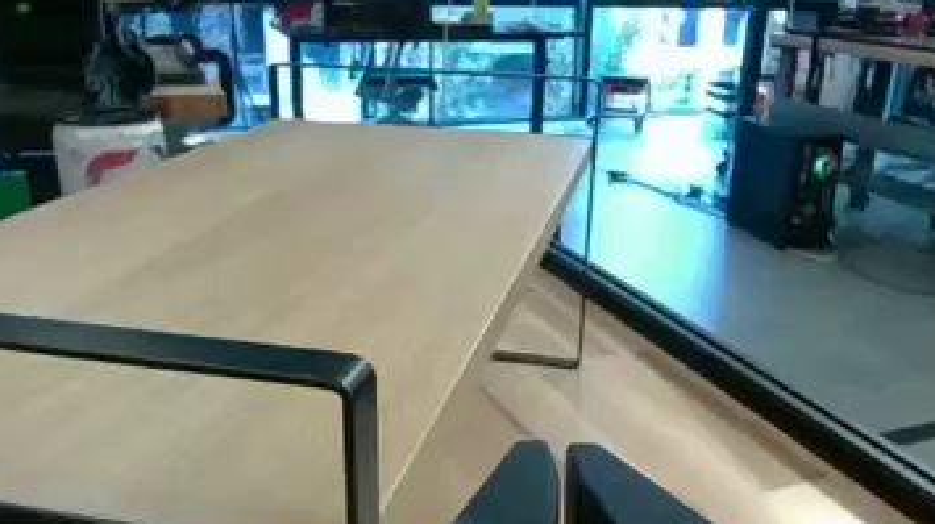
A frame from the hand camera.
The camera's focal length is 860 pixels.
side shift to align with the can at (111, 140) (centimeters; positive means right):
-20.9
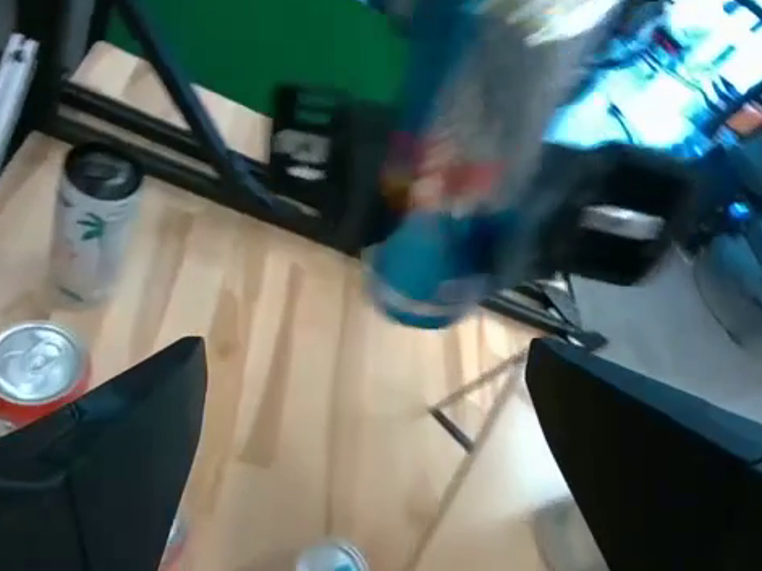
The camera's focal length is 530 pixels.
side shift to align with the can at (31, 367) (centimeters; count right as positive):
-18.7
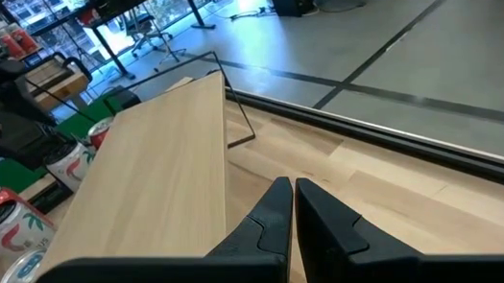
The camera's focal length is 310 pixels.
side shift to align with the slim can at (69, 160) (centimeters; count right as positive):
-27.8
